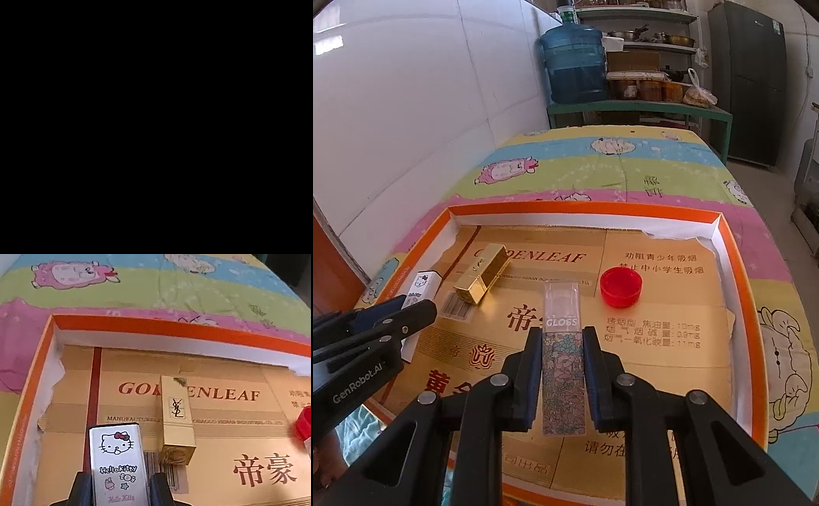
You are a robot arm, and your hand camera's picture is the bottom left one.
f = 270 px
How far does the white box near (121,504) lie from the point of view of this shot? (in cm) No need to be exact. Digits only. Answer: 11
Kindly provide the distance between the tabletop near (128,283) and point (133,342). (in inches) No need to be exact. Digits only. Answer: 6
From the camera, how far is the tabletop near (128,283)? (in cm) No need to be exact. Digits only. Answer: 33
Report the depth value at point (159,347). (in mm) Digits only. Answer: 225
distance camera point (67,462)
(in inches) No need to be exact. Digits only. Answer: 6
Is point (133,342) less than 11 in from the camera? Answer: Yep
